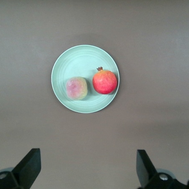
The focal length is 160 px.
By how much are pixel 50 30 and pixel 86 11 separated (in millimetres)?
136

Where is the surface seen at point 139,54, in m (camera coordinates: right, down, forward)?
(0.153, -0.136, 0.545)

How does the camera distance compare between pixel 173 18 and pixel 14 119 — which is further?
pixel 14 119

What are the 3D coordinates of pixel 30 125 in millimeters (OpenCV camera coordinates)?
(-233, 112, 603)

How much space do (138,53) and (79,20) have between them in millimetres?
226

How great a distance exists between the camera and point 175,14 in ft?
1.71

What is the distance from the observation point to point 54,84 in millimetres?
558

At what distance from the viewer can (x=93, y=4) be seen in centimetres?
53.6

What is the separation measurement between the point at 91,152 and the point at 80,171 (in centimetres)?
8.4

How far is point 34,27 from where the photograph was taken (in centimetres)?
55.8

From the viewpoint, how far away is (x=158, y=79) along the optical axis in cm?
55.1

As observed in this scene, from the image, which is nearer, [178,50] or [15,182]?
[15,182]

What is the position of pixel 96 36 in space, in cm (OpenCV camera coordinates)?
(0.7, -19.6, 54.8)

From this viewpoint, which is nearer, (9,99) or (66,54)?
(66,54)

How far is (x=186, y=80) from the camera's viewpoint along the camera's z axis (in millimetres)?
545

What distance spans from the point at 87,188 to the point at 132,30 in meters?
0.59

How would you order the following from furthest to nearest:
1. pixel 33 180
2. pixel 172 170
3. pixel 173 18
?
pixel 172 170 → pixel 173 18 → pixel 33 180

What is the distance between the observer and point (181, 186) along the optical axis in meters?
0.10

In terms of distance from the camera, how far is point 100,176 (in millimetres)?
608

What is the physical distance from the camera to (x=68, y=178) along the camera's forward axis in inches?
24.34

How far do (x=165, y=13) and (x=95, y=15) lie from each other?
9.20 inches

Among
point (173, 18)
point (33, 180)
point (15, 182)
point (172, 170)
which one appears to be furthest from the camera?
point (172, 170)

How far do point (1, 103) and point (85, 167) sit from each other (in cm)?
38.3
